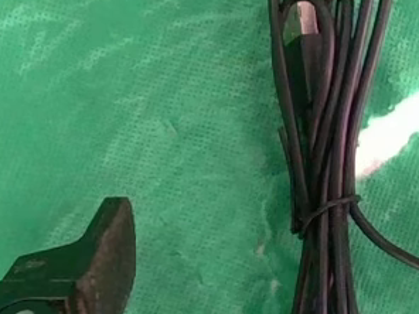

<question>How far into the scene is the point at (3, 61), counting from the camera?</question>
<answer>0.159 metres or so.</answer>
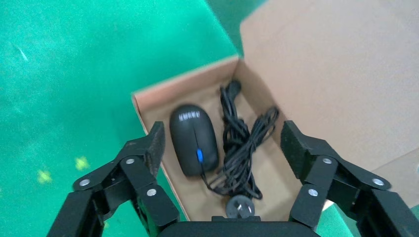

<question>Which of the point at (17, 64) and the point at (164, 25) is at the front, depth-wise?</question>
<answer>It's the point at (17, 64).</answer>
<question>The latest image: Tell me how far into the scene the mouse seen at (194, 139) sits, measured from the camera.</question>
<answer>0.308 metres.</answer>
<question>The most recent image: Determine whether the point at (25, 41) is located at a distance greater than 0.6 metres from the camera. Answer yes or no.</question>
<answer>No</answer>
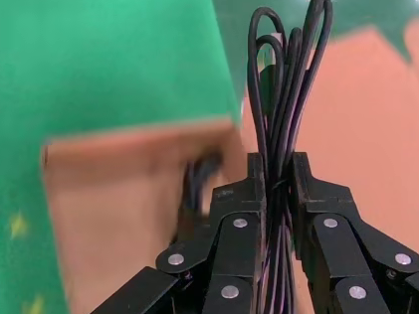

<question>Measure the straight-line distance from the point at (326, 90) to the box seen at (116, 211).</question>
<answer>Estimated: 0.218 metres.</answer>
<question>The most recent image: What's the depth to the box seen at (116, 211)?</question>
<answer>Roughly 0.409 metres from the viewpoint.</answer>
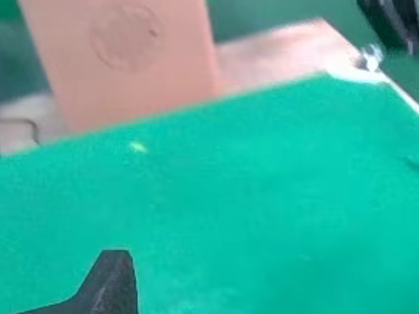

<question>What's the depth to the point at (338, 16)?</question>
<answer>About 2.128 metres from the camera.</answer>
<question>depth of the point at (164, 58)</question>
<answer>Approximately 1.640 metres.</answer>
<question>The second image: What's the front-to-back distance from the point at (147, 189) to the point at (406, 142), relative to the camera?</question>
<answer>The point at (406, 142) sits 0.135 metres further back.</answer>
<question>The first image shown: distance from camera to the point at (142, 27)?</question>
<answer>Maybe 0.157 metres.</answer>
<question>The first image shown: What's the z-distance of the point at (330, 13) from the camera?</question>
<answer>Maybe 0.144 metres.</answer>
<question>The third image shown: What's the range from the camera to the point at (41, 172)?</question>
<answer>It's roughly 0.400 metres from the lens.</answer>
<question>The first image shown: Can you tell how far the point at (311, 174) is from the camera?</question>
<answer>I'd say 0.146 metres.</answer>
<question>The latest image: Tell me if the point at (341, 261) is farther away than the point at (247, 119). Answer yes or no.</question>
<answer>No</answer>
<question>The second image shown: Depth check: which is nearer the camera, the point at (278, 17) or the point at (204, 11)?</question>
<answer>Pretty sure it's the point at (278, 17).</answer>
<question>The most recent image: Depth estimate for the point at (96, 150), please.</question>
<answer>It's 0.779 metres away.</answer>
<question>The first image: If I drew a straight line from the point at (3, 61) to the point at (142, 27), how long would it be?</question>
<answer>They're about 0.035 metres apart.</answer>
